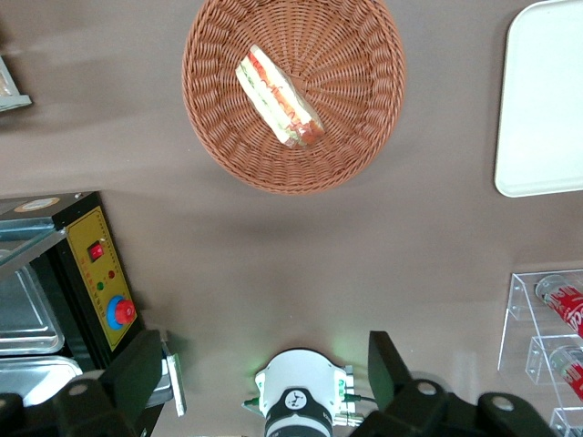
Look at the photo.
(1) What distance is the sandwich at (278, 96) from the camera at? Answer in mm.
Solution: 430 millimeters.
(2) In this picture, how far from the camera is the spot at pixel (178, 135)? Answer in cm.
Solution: 55.3 centimeters.
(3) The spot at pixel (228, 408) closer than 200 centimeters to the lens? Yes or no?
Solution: Yes.
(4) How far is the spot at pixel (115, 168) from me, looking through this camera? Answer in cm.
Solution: 58.0 centimeters.
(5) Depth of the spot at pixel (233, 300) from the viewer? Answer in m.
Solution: 0.674 meters.
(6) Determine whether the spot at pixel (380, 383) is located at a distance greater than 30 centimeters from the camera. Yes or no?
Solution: No.
